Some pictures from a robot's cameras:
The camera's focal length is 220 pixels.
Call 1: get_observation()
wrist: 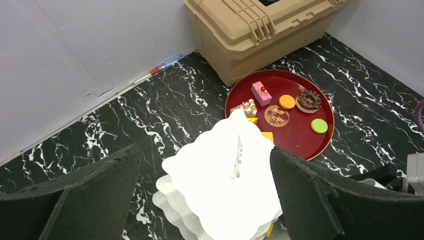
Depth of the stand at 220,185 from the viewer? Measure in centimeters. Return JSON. {"result_cm": 29.4}
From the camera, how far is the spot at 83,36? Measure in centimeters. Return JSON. {"result_cm": 51.6}
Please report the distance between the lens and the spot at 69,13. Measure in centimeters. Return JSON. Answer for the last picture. {"result_cm": 46.4}
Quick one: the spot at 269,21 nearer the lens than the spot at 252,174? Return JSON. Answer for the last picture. {"result": false}
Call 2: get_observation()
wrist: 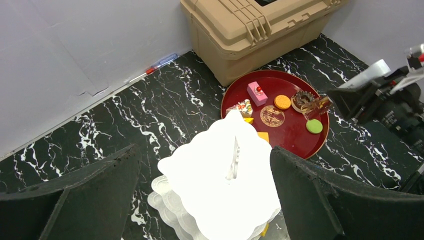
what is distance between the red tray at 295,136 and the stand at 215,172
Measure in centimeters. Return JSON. {"result_cm": 38.0}
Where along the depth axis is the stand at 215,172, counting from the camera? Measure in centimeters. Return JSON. {"result_cm": 30.0}
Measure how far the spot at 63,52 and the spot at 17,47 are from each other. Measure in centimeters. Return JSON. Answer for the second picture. {"result_cm": 8.6}
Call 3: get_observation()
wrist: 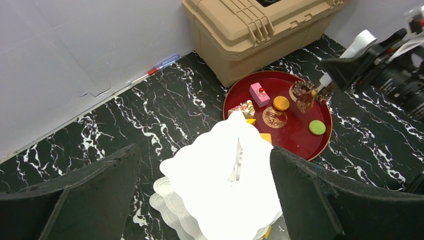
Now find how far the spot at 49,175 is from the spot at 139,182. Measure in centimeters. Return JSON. {"result_cm": 23.9}
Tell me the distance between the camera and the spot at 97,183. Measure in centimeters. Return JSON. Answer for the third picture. {"result_cm": 9.2}
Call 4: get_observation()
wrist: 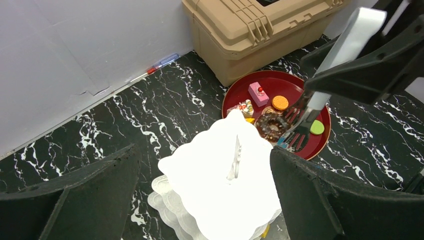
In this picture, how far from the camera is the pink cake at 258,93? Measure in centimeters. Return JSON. {"result_cm": 61.8}
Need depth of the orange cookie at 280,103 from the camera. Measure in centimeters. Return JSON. {"result_cm": 63.1}
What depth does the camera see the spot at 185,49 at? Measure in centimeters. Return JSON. {"result_cm": 73.6}
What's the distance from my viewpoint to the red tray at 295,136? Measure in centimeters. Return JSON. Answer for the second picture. {"result_cm": 59.9}
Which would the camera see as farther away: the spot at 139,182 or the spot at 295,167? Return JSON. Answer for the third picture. {"result": "spot at 139,182"}
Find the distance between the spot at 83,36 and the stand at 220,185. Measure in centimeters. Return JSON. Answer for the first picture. {"result_cm": 48.6}
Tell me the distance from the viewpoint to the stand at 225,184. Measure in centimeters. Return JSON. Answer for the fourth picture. {"result_cm": 29.3}
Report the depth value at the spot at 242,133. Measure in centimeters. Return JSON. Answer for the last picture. {"result_cm": 31.9}
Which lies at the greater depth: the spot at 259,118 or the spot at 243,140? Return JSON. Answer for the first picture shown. {"result": "spot at 259,118"}
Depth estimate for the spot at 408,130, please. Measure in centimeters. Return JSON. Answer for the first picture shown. {"result_cm": 60.2}
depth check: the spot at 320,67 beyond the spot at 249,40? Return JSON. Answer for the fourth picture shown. {"result": false}
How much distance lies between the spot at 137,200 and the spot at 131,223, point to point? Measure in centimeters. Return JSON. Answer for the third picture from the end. {"result_cm": 5.0}
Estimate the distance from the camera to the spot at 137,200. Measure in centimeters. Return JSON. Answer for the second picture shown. {"result_cm": 52.7}
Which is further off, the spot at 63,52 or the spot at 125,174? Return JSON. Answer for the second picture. {"result": "spot at 63,52"}
